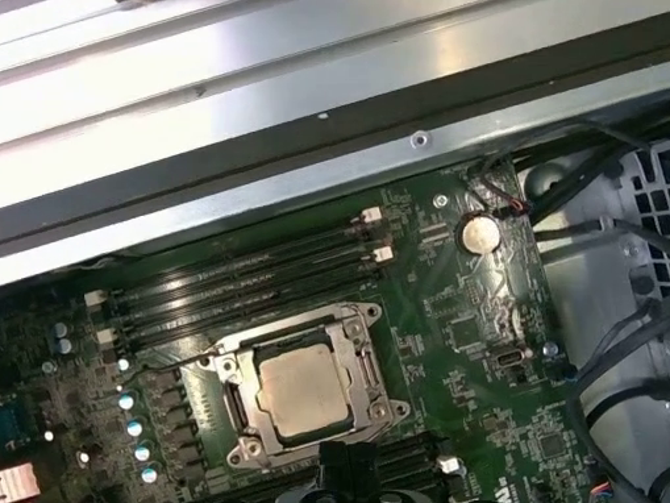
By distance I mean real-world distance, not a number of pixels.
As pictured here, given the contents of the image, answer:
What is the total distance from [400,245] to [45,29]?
0.786ft

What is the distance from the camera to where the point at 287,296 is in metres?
0.278

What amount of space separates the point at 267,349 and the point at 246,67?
162mm

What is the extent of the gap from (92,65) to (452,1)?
0.212 meters

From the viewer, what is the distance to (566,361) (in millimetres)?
288

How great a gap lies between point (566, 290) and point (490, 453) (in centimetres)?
10.2

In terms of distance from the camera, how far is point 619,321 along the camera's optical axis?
0.301 m

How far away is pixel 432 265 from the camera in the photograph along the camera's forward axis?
284mm

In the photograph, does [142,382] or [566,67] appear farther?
[142,382]

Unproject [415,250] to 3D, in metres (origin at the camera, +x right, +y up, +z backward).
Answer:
(0.043, 0.000, -0.284)

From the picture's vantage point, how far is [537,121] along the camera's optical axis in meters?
0.136

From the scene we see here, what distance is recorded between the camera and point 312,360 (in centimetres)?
27.2

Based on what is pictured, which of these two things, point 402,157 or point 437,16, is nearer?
point 402,157

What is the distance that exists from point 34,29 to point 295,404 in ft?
0.856

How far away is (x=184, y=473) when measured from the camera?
27.2cm

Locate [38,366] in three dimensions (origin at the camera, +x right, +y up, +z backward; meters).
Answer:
(-0.160, -0.062, -0.273)

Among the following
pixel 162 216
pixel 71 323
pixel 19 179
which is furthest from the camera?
pixel 19 179

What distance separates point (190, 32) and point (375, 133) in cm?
21.7

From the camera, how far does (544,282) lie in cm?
28.8

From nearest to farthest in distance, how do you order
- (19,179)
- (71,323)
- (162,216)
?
(162,216) < (71,323) < (19,179)

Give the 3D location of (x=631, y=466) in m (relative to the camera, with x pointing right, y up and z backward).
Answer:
(0.171, -0.125, -0.304)

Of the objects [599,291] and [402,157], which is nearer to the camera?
[402,157]

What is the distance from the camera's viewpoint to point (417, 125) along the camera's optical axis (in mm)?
134
